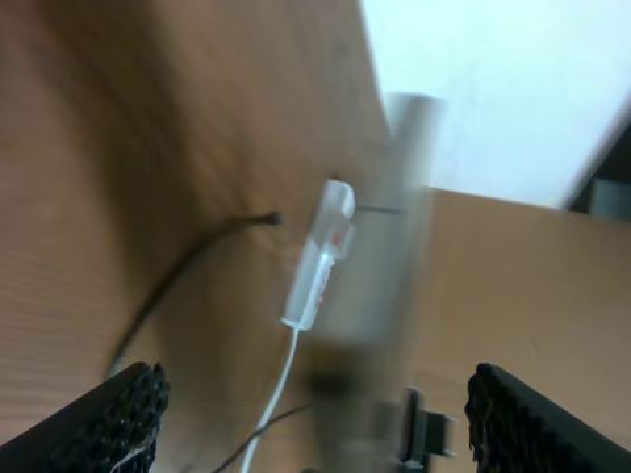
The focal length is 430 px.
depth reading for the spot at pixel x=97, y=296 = 0.265 m
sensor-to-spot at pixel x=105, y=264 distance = 0.264 m
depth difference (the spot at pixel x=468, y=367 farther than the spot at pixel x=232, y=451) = 0.349 m
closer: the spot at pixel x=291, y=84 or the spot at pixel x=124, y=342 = the spot at pixel x=124, y=342
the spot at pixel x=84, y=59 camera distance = 0.219 m
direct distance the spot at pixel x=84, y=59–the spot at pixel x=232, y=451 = 0.457 m
